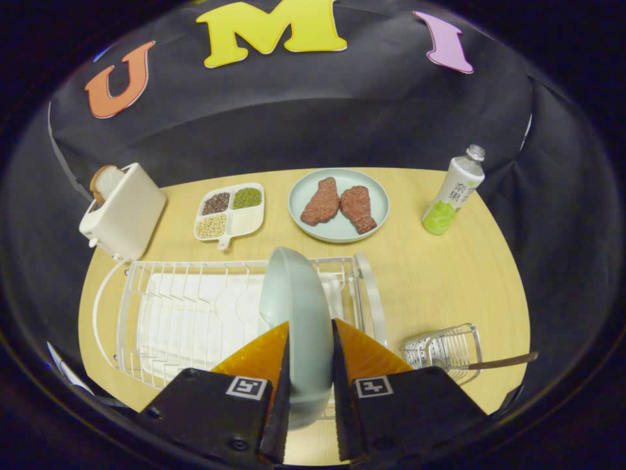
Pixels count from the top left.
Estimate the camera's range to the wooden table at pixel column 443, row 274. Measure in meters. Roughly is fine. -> 0.33
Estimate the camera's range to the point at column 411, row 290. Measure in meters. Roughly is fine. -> 0.32
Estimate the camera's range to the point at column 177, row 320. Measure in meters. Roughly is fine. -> 0.28
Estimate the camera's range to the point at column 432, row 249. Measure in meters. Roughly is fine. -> 0.36
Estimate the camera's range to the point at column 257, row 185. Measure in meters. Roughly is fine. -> 0.49
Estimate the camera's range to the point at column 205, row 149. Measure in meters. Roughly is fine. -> 0.54
